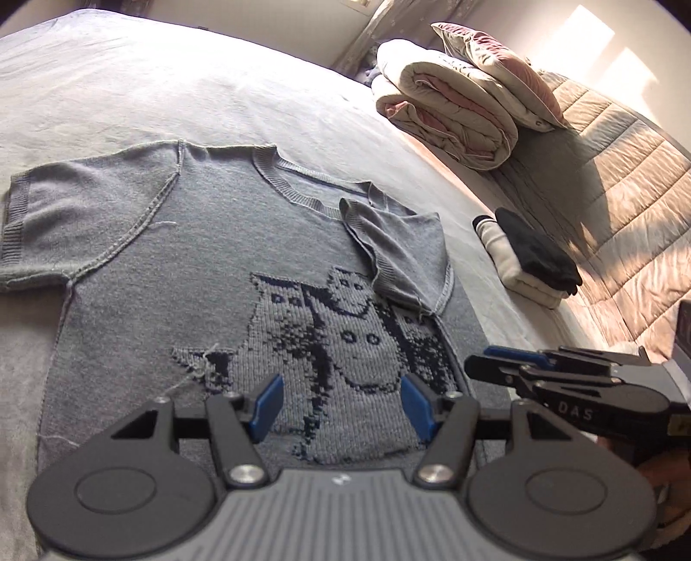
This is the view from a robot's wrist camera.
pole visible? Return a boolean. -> False
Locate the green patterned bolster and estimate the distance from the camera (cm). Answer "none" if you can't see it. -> none
